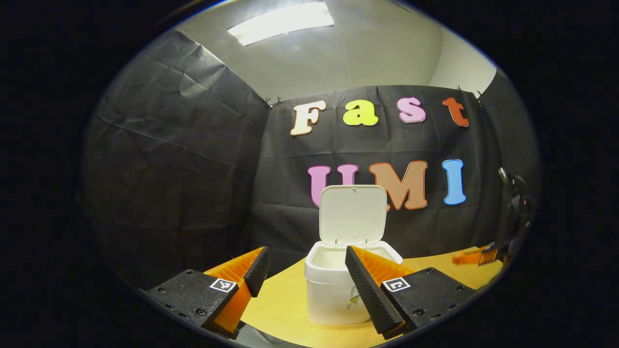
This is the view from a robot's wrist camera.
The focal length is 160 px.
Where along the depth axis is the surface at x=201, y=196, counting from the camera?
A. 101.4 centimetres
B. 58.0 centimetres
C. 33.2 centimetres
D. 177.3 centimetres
B. 58.0 centimetres
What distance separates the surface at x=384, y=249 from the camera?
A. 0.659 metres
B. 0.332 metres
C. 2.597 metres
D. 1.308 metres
B. 0.332 metres
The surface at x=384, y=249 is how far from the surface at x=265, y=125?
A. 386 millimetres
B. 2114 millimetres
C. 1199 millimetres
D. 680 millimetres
C. 1199 millimetres
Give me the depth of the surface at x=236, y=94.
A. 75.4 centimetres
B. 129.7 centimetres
A. 75.4 centimetres
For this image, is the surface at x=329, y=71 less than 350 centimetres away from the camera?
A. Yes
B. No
A. Yes
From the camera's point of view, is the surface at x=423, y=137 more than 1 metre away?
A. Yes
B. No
B. No
